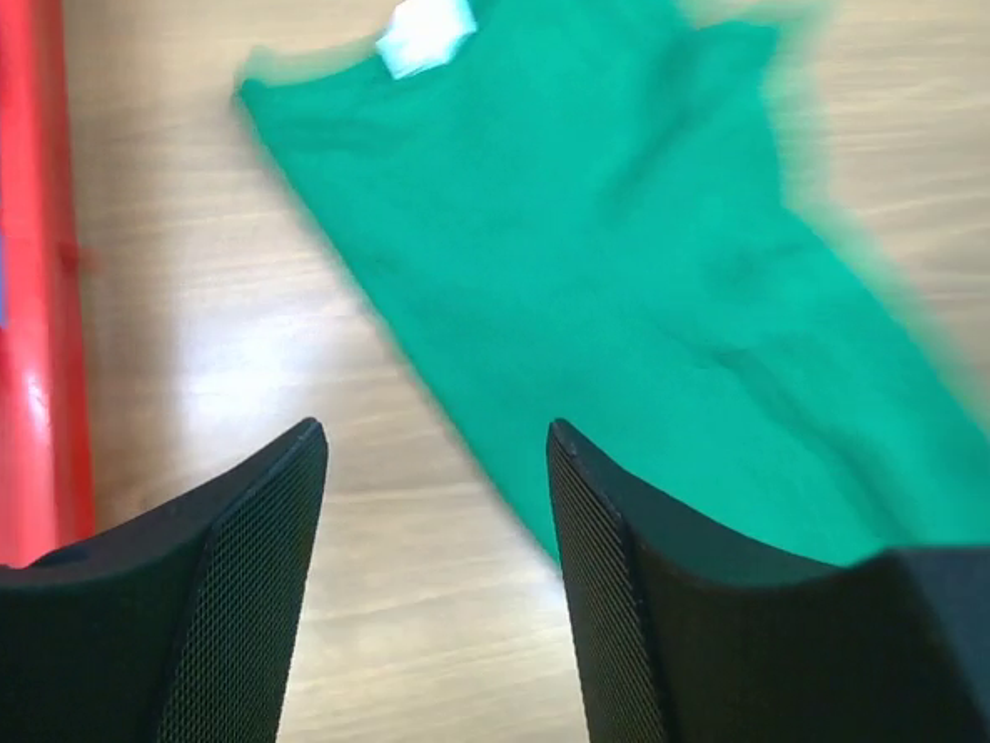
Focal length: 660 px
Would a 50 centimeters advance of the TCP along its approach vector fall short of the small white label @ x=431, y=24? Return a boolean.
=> false
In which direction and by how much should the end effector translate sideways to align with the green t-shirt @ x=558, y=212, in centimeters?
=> 5.4 centimeters to the right
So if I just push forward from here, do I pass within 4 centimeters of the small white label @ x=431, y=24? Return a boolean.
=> true
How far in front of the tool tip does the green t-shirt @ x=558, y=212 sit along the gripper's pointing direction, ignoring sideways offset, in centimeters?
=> 17.4 centimeters
